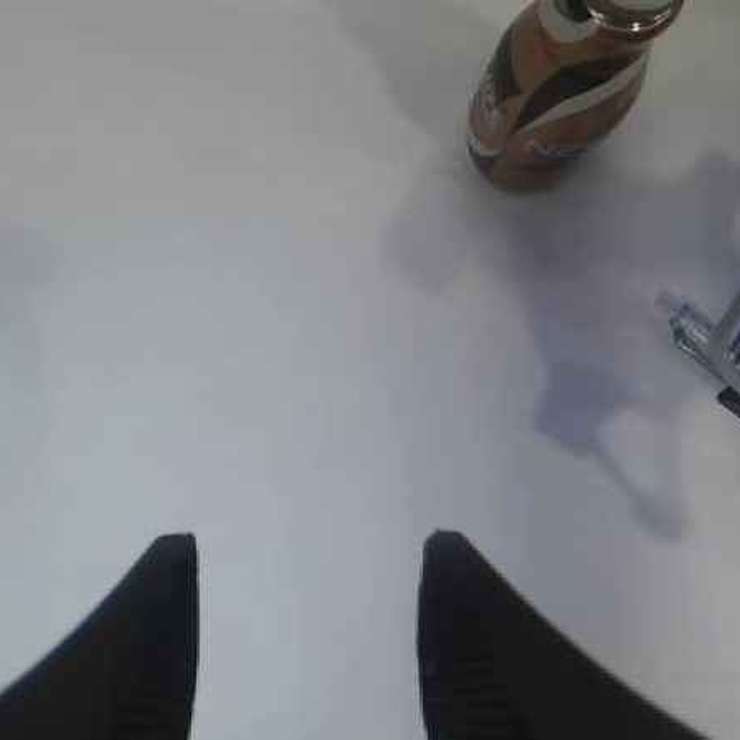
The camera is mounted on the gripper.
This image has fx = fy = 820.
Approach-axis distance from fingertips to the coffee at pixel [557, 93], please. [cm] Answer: 21.3 cm.
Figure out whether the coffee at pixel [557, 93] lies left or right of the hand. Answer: Right.
